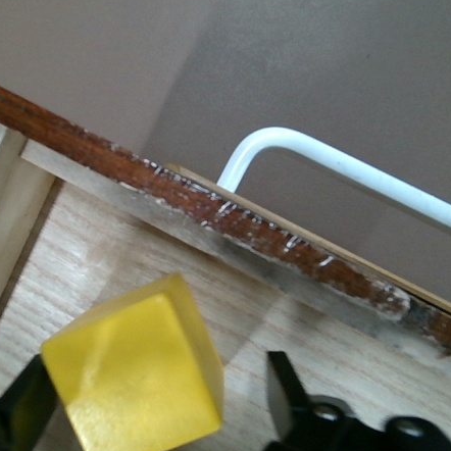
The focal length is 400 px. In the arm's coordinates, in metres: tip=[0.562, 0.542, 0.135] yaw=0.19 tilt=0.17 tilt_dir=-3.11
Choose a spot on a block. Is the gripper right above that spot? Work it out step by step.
Block: at (135, 370)
Going straight down, the gripper lands at: (161, 362)
Gap right in the picture ≈ 0.000 m
Gap up in the picture ≈ 0.014 m (measured in the arm's xy plane; from this camera angle, the point appears below the landing spot)
Picture right, in the arm's axes = (cos(yaw), sin(yaw)) = (cos(0.19), sin(0.19)) = (0.982, 0.189)
Picture up, in the arm's axes = (-sin(yaw), cos(yaw)) = (-0.189, 0.982)
Move = gap right · picture right + gap up · picture up = 0.000 · (0.982, 0.189) + 0.014 · (-0.189, 0.982) = (-0.003, 0.014) m
Goal = tip + move = (0.562, 0.542) + (-0.003, 0.014) = (0.559, 0.556) m
Length of the move = √((-0.003)² + 0.014²) = 0.014 m
Lined up (within 0.02 m)? 0.014 < 0.02, so yes
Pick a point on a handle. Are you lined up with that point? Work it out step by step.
Handle: at (338, 161)
Going straight down, the gripper lands at: (161, 362)
Gap right in the picture ≈ 0.066 m
Gap up in the picture ≈ 0.081 m
Picture right, in the arm's axes = (cos(yaw), sin(yaw)) = (cos(0.19), sin(0.19)) = (0.982, 0.189)
Picture up, in the arm's axes = (-sin(yaw), cos(yaw)) = (-0.189, 0.982)
Move = gap right · picture right + gap up · picture up = 0.066 · (0.982, 0.189) + 0.081 · (-0.189, 0.982) = (0.050, 0.092) m
Goal = tip + move = (0.562, 0.542) + (0.050, 0.092) = (0.612, 0.634) m
Length of the move = √(0.050² + 0.092²) = 0.105 m
Lined up (within 0.02 m)? 0.105 ≥ 0.02, so no
